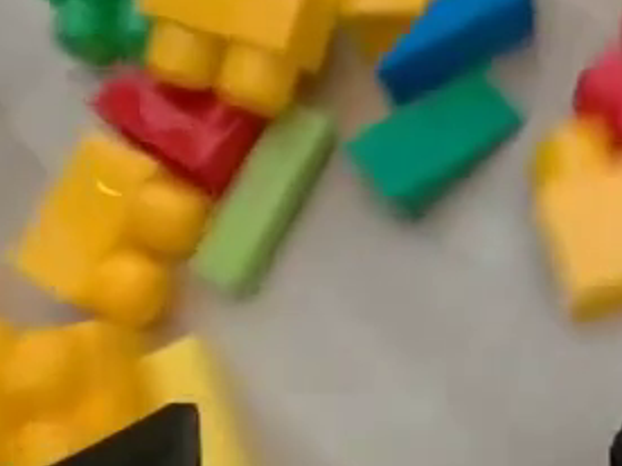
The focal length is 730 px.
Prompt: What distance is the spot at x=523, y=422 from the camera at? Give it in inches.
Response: 9.5 inches

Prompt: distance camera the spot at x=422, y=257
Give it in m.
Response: 0.273 meters

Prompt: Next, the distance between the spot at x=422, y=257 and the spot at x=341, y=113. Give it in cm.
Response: 7.1 centimeters

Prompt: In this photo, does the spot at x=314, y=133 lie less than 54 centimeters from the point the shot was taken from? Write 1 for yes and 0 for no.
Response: 1

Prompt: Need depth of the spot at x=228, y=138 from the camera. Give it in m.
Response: 0.283 meters

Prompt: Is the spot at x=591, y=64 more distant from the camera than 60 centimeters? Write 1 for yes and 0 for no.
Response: 0

